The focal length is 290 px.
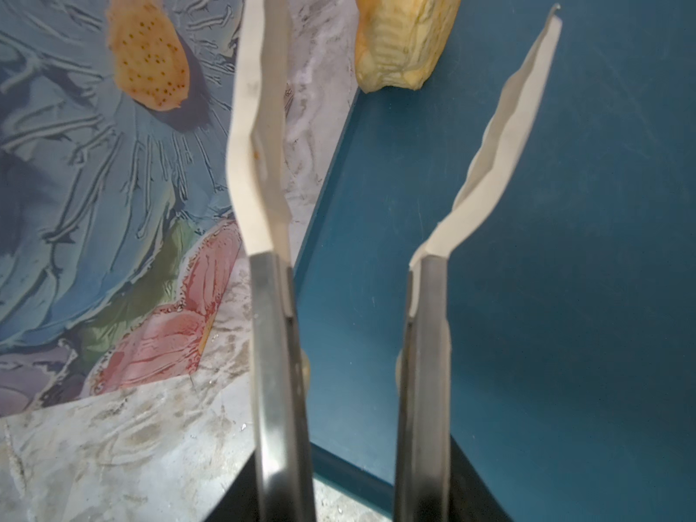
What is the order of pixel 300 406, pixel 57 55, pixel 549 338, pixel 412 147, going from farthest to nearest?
pixel 412 147 → pixel 549 338 → pixel 57 55 → pixel 300 406

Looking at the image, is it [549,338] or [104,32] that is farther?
[549,338]

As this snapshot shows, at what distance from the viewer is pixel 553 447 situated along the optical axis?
15.7 cm

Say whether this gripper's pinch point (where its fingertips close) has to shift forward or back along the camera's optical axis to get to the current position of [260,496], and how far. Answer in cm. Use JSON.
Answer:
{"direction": "back", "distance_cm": 3.7}

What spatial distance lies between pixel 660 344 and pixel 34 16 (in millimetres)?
286

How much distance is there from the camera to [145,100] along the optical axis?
0.116 m

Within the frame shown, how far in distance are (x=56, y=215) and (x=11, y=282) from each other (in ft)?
0.074

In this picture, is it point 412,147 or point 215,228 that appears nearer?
point 215,228

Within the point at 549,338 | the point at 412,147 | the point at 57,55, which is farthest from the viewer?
the point at 412,147

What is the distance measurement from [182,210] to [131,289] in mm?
42

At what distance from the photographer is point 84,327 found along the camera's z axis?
125mm

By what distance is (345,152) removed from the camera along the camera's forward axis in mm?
209

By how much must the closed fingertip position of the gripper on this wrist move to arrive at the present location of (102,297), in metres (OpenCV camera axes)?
(-0.105, -0.035, 0.032)

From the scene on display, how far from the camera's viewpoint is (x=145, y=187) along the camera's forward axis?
127 millimetres

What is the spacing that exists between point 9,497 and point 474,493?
12.92 inches

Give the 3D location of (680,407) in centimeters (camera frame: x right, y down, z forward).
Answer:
(17.6, 7.2, 14.9)

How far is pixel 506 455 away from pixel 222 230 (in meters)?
0.207

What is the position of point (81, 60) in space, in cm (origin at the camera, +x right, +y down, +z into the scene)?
(-8.2, -5.8, 9.3)

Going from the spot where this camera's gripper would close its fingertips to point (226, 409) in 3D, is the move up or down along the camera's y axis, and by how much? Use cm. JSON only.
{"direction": "down", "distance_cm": 4.3}

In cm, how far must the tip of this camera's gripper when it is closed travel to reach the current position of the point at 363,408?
9.1

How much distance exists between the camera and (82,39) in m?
0.091

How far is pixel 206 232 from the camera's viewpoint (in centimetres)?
17.4

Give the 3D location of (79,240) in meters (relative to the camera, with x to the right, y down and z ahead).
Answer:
(-0.097, -0.007, 0.109)

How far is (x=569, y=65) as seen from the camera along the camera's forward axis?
19.1 cm

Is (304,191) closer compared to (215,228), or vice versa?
(215,228)

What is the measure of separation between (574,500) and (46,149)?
265mm

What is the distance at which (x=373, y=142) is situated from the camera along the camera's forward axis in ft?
0.681
